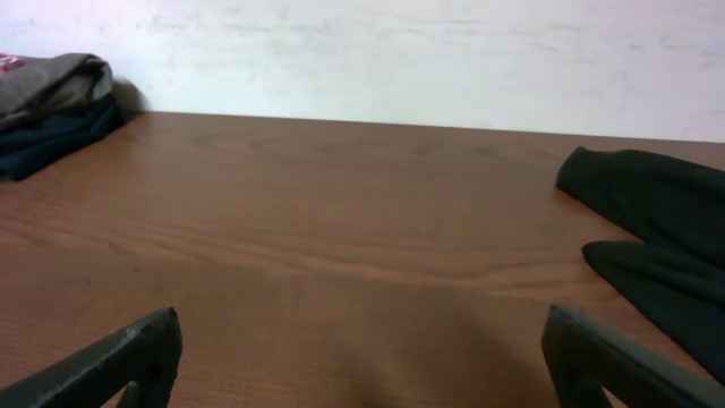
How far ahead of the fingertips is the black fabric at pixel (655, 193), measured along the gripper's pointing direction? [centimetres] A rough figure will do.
~29 centimetres
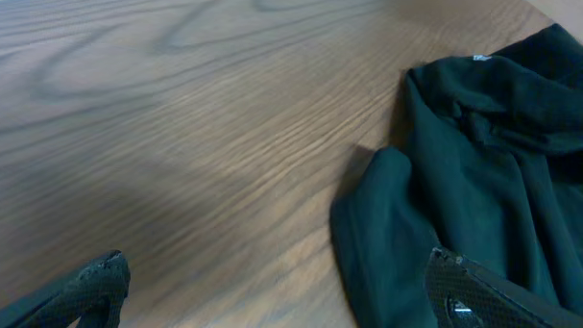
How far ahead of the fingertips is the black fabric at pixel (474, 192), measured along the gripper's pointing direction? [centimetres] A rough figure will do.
~15 centimetres
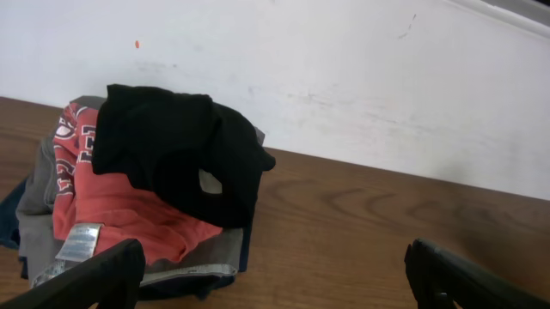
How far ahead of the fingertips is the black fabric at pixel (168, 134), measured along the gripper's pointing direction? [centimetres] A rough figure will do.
~18 centimetres
